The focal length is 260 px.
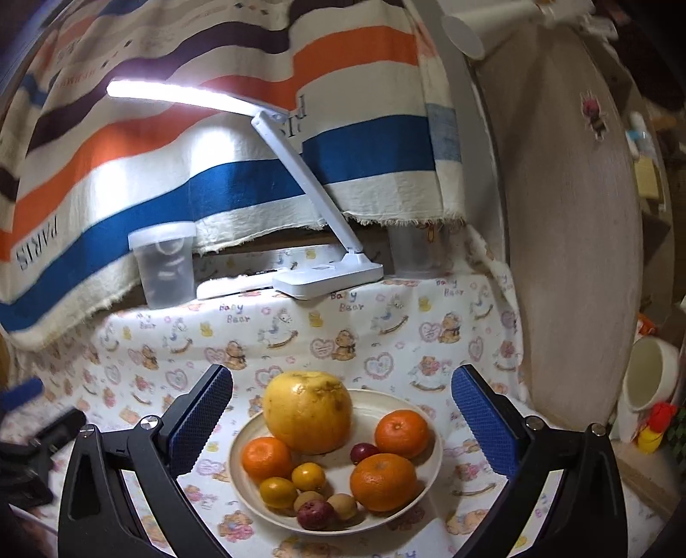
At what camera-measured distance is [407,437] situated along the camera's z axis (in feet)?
0.633

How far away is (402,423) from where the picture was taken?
8.11 inches

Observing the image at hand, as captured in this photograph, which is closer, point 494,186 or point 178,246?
point 178,246

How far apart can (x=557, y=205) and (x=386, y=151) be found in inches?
7.81

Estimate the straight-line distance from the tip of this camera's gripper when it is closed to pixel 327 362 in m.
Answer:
0.182

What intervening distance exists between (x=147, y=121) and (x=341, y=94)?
1.026ft

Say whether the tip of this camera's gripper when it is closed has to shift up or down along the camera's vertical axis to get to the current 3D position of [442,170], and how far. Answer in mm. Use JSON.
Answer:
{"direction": "up", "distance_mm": 153}

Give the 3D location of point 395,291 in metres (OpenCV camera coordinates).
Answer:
(0.062, 0.002, 0.308)

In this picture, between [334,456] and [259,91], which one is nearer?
[334,456]

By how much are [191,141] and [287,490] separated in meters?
0.418

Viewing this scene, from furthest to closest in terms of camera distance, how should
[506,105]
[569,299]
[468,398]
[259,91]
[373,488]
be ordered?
1. [259,91]
2. [506,105]
3. [569,299]
4. [373,488]
5. [468,398]

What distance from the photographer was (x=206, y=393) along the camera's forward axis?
0.084 meters

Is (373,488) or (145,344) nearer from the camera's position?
(373,488)

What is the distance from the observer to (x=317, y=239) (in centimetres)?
41.7

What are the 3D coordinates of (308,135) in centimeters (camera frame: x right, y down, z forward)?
(-4.2, -18.7, 28.0)

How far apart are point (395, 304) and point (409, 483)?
202 mm

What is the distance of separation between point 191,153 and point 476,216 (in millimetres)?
418

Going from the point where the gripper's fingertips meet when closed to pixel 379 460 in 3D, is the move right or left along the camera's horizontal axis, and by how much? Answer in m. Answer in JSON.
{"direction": "right", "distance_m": 0.026}

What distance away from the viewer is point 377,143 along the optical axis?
0.801 ft

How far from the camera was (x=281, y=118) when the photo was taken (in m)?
0.255

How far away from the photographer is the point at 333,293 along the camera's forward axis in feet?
0.981

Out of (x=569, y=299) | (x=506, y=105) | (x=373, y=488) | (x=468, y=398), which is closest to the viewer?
(x=468, y=398)

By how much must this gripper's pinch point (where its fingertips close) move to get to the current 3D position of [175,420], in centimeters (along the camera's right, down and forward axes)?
(-5.5, 0.6, -6.5)

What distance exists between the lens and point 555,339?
0.228 metres

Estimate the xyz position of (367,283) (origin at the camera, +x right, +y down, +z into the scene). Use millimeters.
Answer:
(29, -6, 319)

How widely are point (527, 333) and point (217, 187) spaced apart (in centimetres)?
44.3

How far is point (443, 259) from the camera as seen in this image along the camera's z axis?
32.7cm
